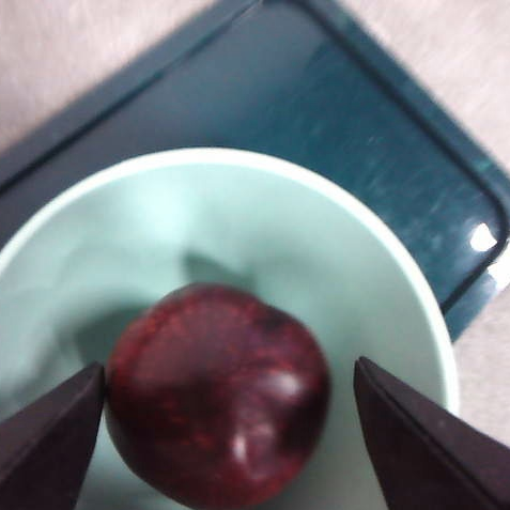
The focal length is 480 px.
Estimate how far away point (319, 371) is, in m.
0.107
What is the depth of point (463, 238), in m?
0.197
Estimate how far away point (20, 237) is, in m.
0.120
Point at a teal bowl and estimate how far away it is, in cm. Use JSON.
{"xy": [31, 277], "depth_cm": 12.9}
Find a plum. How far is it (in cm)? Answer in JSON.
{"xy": [218, 396], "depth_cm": 9.7}
